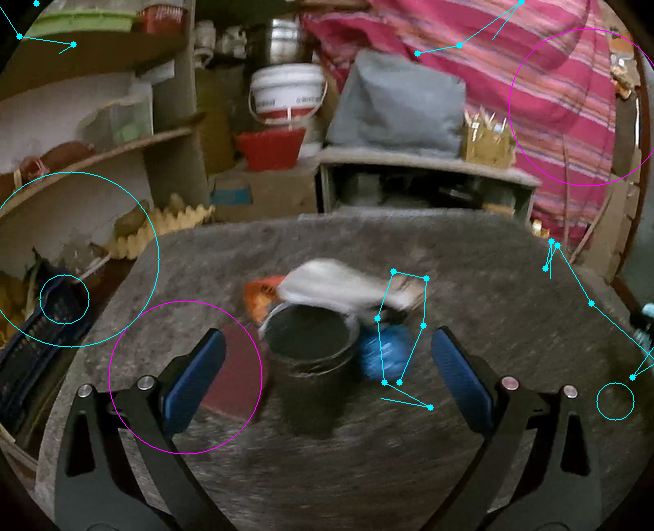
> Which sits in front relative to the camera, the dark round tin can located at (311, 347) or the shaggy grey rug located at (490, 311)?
the dark round tin can
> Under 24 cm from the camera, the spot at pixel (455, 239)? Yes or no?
no
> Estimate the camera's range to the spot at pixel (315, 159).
approximately 73.1 cm
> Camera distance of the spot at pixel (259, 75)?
approximately 73.1 cm
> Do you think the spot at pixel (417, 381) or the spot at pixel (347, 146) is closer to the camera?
the spot at pixel (417, 381)
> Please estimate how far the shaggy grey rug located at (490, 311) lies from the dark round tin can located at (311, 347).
approximately 20.8 cm
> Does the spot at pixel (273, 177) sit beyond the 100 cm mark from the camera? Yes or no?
no
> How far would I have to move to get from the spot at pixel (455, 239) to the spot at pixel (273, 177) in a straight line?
approximately 50.6 cm
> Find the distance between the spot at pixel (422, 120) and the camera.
approximately 67.5 cm
